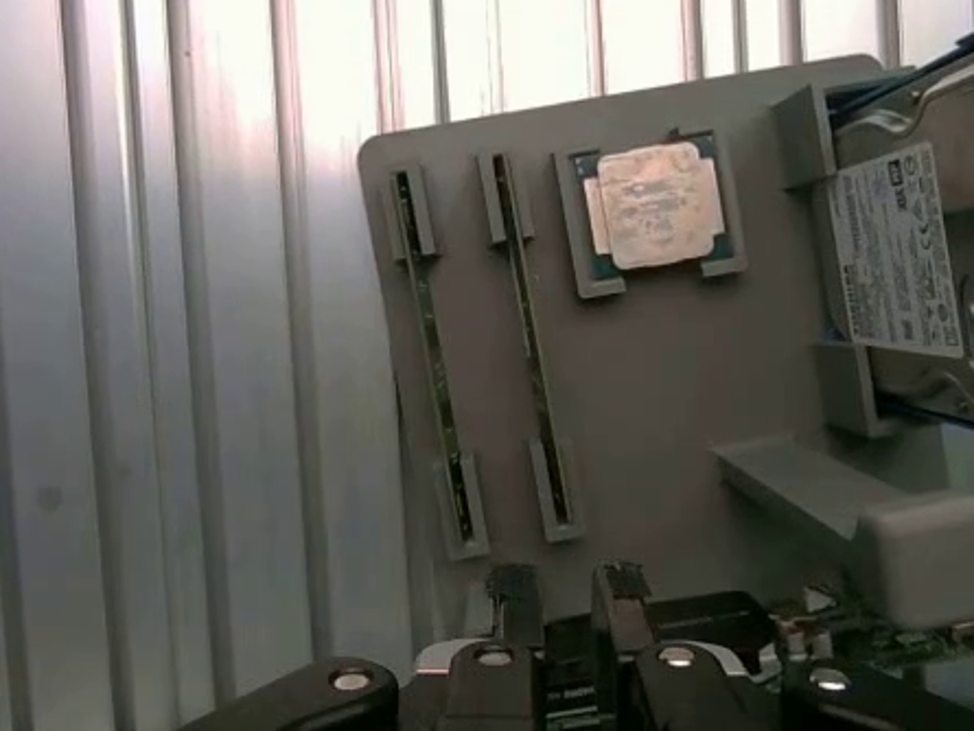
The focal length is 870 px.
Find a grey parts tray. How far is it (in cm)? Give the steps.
Pixel: (576, 386)
Opposite edges: (401, 392), (826, 322)
Apparent size = sqrt((826 - 401)^2 + (392 - 322)^2) = 431 px
True size: about 16.7 cm
Depth = focal length * true size / apparent size = 870 * 16.7 / 431 = 33.7 cm
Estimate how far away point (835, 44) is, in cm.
34.0
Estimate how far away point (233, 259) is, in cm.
33.3
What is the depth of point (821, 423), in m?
0.34
